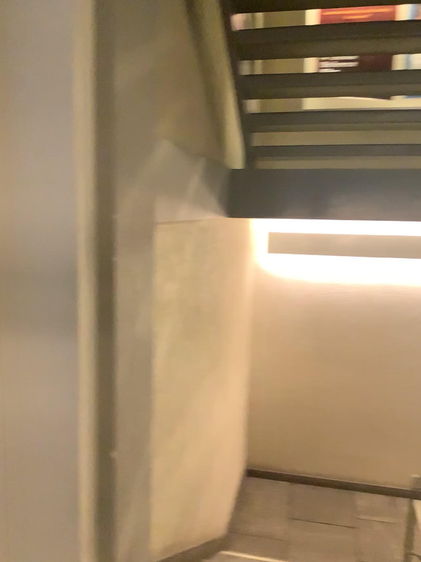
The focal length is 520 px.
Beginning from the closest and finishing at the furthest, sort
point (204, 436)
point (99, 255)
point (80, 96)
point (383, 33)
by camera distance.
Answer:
point (80, 96) < point (99, 255) < point (383, 33) < point (204, 436)

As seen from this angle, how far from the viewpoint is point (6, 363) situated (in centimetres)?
178

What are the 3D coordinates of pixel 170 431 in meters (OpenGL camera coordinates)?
(-0.20, -0.74, -2.57)

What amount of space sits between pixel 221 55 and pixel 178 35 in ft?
1.84

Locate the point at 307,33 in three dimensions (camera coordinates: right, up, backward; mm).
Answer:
(520, 1328, -2801)

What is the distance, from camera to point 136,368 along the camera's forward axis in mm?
1954

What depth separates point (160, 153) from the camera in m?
2.10

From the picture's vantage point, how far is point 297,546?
3.87 meters

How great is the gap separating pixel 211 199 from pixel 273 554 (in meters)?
2.51

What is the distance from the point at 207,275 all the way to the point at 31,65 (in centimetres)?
185

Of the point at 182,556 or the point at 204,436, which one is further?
the point at 204,436

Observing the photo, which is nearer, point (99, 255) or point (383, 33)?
point (99, 255)

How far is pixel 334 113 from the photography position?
3313 mm

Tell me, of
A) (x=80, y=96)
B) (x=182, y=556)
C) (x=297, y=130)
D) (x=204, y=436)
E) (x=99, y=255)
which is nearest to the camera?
(x=80, y=96)

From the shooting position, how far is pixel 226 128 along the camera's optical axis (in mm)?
3355

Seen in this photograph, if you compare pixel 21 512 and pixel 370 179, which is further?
pixel 370 179

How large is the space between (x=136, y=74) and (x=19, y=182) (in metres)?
0.55

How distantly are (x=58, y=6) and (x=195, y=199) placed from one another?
1.22 m

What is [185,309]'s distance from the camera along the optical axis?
279 centimetres

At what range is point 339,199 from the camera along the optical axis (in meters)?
3.73

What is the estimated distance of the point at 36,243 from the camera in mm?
1700

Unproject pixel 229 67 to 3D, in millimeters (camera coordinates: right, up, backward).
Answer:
(107, 1224, -2991)

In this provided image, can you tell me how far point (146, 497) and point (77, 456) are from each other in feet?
1.60
